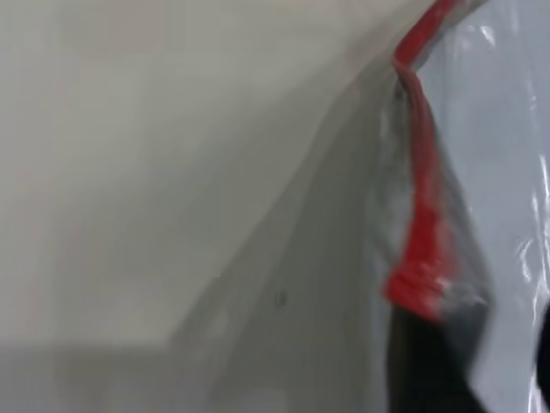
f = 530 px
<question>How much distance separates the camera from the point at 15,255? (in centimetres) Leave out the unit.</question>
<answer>19.4</answer>
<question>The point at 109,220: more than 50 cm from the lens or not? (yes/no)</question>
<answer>no</answer>
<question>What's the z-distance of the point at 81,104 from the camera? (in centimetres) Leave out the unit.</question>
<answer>22.0</answer>
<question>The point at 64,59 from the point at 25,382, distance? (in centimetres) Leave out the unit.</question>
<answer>12.6</answer>
